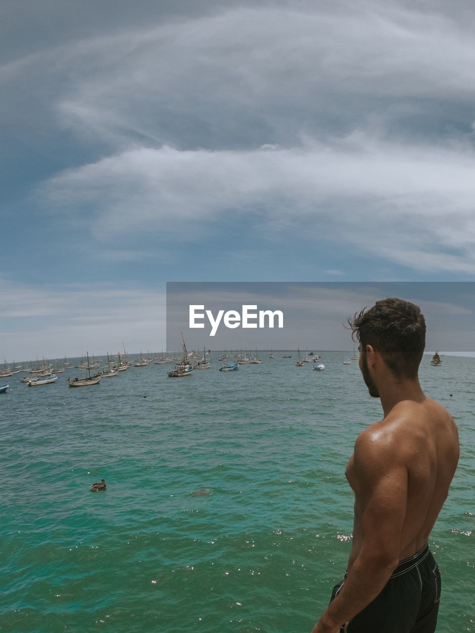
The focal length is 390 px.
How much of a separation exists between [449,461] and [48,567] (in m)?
11.1

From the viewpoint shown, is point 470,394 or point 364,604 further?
point 470,394

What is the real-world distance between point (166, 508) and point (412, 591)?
12575 millimetres

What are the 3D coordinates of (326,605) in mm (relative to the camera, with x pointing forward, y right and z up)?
(8008, 1818, -5886)

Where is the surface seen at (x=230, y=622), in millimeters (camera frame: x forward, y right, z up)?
(7617, -139, -5925)

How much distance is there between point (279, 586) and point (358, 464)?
811cm

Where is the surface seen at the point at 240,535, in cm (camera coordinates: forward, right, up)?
(1109, 9, -617)

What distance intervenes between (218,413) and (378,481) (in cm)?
3494

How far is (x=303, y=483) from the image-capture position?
1526 cm

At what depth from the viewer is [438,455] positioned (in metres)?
2.57

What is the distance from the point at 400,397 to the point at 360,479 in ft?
2.01

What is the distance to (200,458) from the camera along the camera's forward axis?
20172 mm

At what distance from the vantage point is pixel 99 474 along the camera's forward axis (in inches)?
733

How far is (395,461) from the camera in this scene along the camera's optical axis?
7.23ft

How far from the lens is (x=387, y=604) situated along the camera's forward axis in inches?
95.2

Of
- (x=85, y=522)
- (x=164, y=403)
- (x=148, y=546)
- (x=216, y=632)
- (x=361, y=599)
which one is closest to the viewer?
(x=361, y=599)

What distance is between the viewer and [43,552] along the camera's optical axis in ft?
35.7

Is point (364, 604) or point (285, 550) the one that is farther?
point (285, 550)

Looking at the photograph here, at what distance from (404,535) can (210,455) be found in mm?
19264

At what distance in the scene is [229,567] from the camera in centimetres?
949

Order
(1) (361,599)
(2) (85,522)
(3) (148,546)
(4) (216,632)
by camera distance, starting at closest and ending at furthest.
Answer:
(1) (361,599) < (4) (216,632) < (3) (148,546) < (2) (85,522)

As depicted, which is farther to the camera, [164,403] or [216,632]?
[164,403]

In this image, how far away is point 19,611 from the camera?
329 inches
